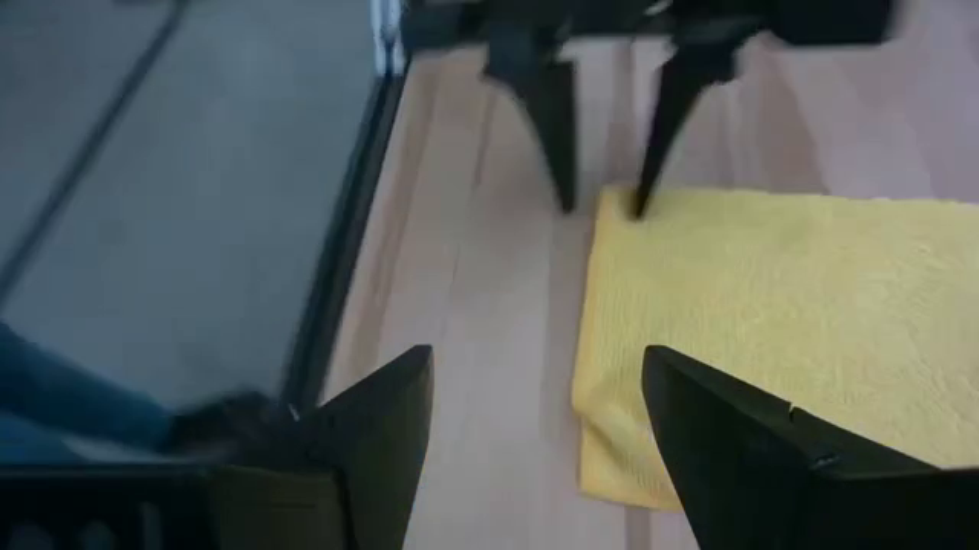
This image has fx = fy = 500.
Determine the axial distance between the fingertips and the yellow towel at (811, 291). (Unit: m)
0.105
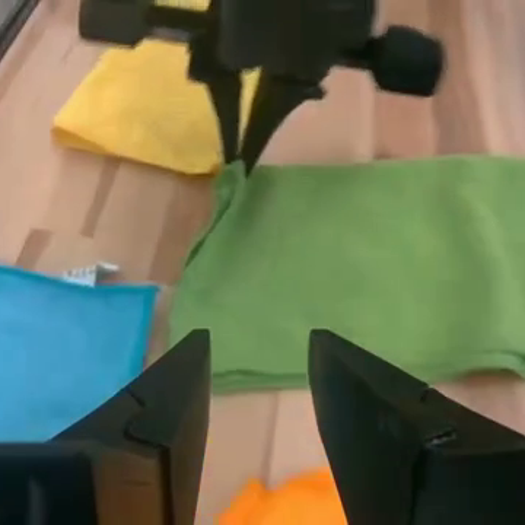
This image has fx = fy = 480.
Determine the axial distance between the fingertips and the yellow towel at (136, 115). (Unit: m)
0.275
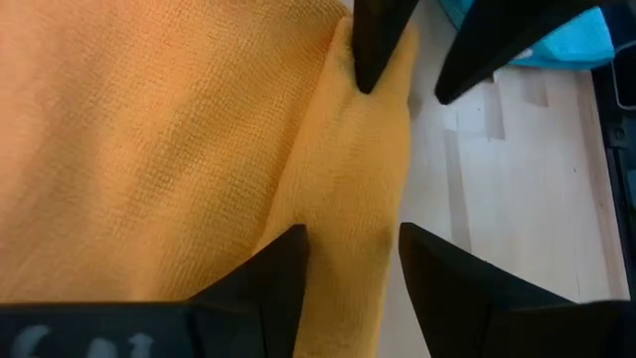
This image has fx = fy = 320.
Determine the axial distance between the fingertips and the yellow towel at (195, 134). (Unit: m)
0.014
